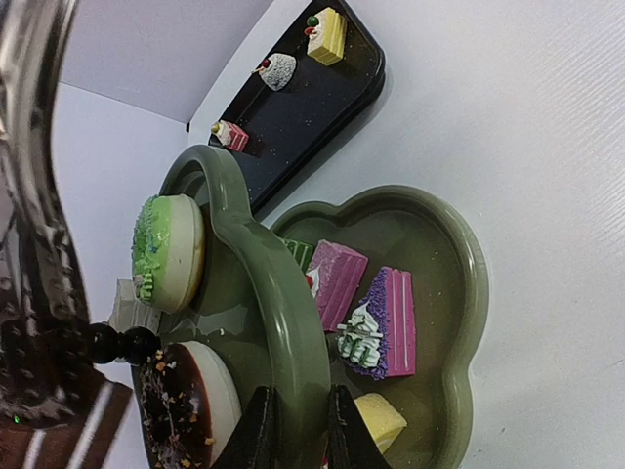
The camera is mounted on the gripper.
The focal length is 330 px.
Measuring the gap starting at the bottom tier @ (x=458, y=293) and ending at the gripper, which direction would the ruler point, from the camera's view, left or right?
left
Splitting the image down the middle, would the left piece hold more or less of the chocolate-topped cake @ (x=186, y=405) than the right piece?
more
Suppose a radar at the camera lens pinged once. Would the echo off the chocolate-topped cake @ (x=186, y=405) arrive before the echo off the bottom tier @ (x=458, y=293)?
yes
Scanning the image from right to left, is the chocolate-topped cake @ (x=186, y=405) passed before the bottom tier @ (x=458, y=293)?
no
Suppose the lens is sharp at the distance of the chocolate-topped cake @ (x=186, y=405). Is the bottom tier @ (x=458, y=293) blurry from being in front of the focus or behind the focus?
behind the focus
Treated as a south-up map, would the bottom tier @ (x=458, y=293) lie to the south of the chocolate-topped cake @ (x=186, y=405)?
yes
